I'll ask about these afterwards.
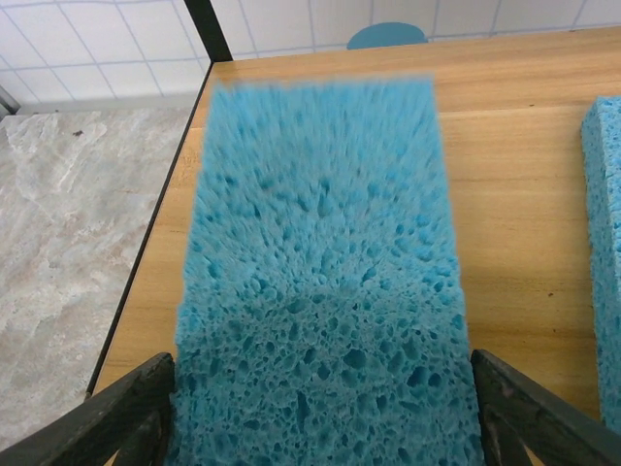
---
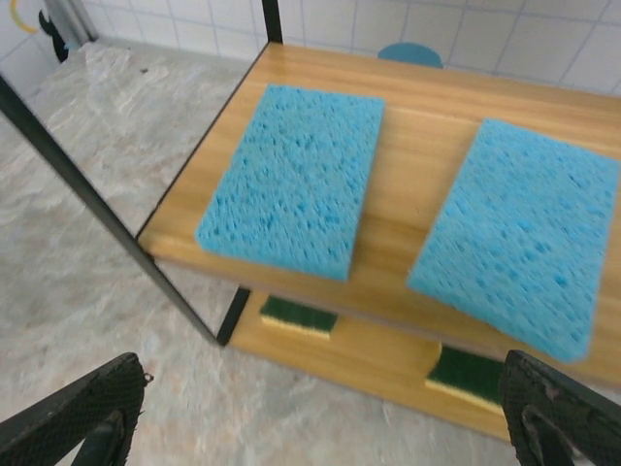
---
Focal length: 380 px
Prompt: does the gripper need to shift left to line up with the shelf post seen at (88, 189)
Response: Yes.

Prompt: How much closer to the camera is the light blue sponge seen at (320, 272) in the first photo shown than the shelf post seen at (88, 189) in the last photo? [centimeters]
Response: 5.3 cm.

